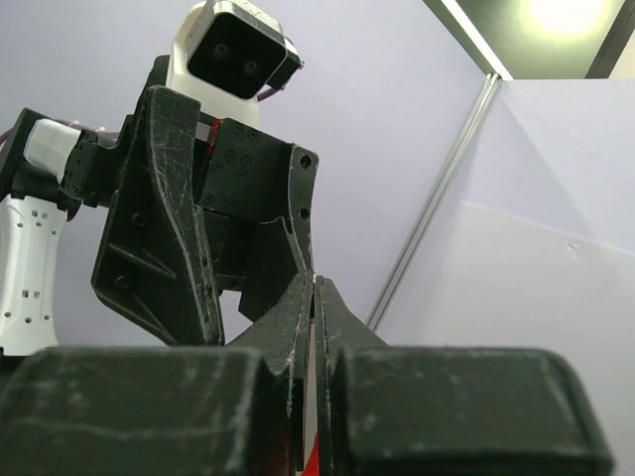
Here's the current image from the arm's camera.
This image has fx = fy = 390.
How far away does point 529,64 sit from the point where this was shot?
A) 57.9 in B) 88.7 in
A)
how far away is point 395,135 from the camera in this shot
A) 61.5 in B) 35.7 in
B)
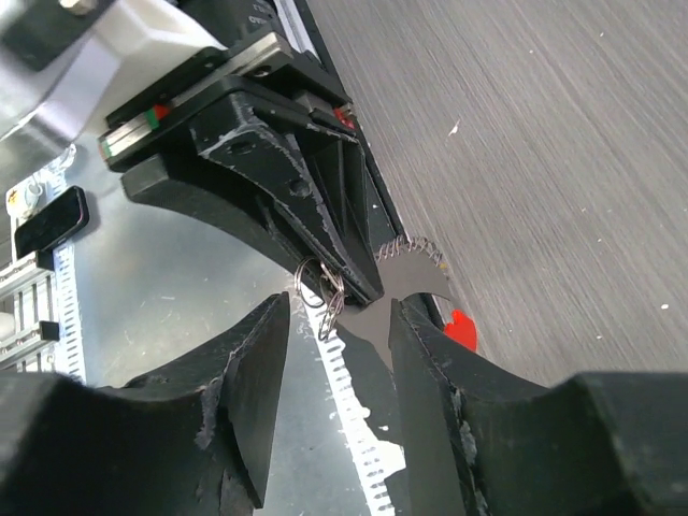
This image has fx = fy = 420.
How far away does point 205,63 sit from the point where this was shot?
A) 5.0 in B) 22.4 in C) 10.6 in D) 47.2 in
A)
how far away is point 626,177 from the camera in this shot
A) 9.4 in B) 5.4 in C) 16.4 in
C)
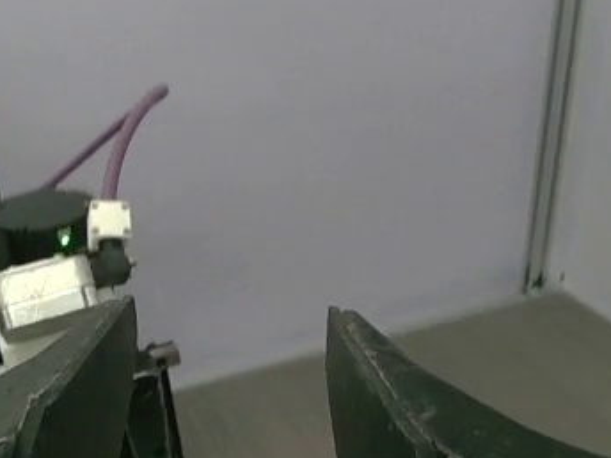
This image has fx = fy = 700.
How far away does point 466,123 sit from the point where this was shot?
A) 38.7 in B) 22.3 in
A)
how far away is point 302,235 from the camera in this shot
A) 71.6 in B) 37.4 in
B)
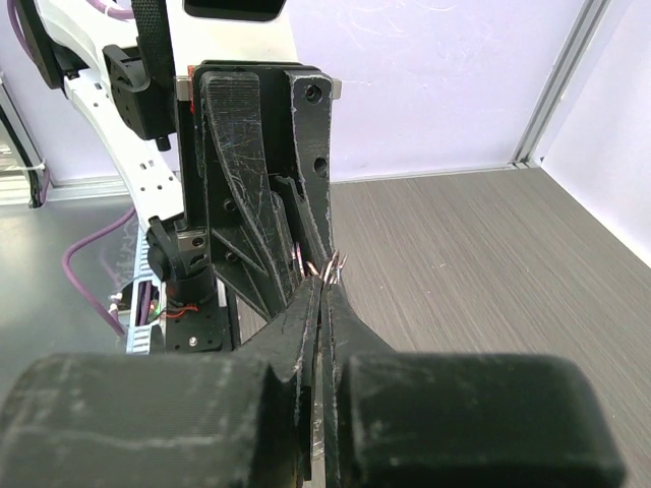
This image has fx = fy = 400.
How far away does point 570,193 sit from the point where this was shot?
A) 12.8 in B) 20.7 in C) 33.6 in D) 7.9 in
C)
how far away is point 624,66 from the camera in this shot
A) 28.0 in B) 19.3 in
A)
